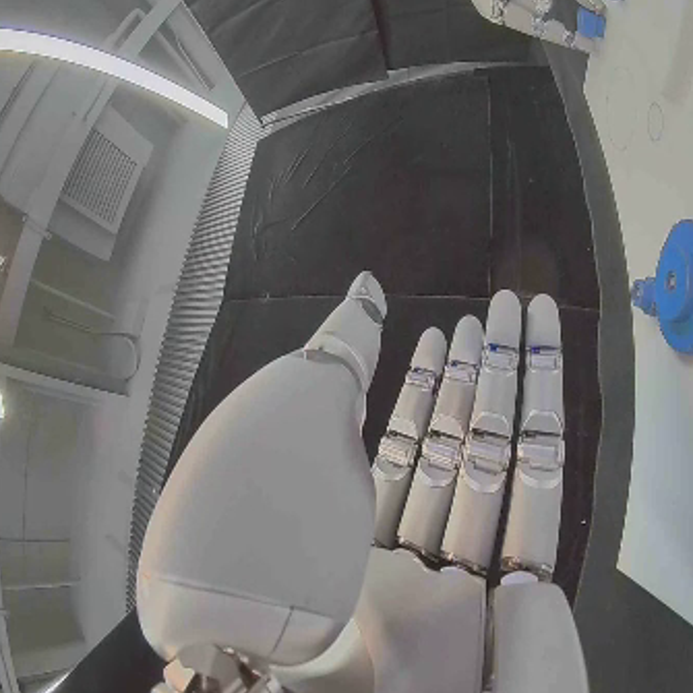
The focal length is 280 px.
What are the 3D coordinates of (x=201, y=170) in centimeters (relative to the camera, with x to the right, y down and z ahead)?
(-89.7, -91.3, 152.2)

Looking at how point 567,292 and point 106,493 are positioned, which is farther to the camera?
point 106,493

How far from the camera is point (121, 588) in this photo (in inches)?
39.98

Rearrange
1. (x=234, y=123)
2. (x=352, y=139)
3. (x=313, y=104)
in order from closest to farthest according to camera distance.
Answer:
1. (x=352, y=139)
2. (x=313, y=104)
3. (x=234, y=123)

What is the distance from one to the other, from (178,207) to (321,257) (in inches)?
47.95

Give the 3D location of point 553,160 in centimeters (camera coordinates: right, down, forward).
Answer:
(59.8, -45.0, 63.2)

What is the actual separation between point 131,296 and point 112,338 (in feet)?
0.803

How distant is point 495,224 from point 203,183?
156.9 centimetres

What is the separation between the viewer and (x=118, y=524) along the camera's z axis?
110.8cm

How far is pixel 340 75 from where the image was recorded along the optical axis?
1056mm

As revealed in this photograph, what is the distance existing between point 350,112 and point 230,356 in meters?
0.940

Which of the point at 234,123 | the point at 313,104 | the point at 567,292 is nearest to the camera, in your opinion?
the point at 567,292

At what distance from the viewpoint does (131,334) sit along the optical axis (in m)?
1.375

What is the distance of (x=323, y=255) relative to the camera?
909 mm

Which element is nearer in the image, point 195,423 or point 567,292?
point 567,292

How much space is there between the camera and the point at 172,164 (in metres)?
1.666

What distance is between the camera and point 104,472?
3.909ft

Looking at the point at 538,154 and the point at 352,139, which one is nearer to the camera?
the point at 538,154

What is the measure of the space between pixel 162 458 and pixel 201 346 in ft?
1.539

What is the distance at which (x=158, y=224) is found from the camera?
1.532 m

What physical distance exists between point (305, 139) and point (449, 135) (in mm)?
630

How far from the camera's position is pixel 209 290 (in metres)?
1.168

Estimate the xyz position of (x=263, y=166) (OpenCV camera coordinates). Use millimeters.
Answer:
(-384, -694, 1212)
